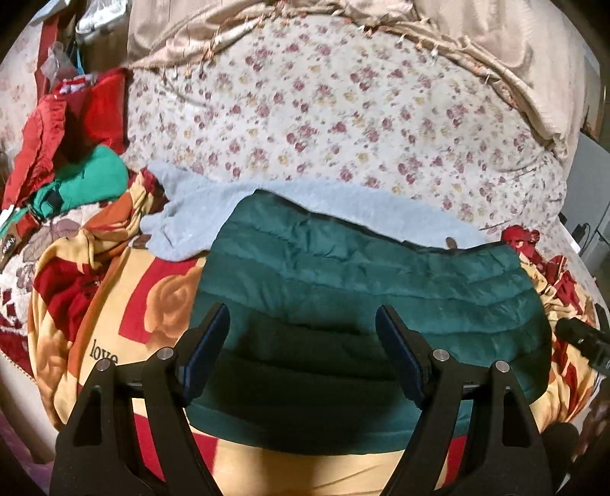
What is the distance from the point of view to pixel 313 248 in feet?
0.790

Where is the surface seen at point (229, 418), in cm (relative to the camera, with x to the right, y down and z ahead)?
(-5.2, 12.1, 13.2)

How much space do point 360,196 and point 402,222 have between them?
0.330 ft

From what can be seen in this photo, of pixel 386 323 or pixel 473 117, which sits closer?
pixel 386 323

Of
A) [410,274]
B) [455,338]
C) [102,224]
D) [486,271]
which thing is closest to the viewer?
[455,338]

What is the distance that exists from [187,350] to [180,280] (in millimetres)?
267

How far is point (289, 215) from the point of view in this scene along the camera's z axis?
0.247 meters

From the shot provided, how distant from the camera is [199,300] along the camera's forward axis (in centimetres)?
17.6

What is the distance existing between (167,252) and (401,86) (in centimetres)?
59.7

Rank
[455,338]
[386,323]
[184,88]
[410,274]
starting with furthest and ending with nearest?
[184,88]
[410,274]
[455,338]
[386,323]

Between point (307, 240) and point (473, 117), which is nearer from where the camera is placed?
point (307, 240)

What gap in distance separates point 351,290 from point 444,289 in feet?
0.358

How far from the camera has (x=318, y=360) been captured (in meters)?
0.158

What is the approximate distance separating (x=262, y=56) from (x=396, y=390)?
2.117 feet

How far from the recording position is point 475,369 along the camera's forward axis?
0.061 m

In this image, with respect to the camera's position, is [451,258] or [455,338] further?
[451,258]

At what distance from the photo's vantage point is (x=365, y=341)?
0.171m

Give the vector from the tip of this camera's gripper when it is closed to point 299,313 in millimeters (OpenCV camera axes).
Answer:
(-2, 16, 54)

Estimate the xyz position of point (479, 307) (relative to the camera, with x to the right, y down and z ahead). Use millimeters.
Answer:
(208, 67, 214)

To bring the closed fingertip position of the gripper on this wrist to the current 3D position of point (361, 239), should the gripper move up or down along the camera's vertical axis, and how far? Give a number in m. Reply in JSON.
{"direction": "up", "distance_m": 0.047}

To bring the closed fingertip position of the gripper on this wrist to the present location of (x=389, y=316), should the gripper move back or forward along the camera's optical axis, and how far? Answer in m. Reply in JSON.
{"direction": "back", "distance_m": 0.031}

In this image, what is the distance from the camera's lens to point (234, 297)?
0.594 feet

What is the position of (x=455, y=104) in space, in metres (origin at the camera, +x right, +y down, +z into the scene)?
(0.382, -0.363, 0.411)

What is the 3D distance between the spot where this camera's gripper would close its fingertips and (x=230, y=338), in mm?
66

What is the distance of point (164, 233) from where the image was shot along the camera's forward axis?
0.360 m

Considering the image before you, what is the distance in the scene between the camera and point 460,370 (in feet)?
0.198

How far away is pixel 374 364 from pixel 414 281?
0.104 meters
